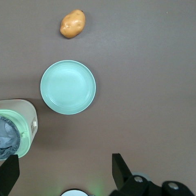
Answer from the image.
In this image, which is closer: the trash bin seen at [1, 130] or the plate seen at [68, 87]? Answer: The trash bin.
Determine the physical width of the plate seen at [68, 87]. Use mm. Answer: ~200 mm.
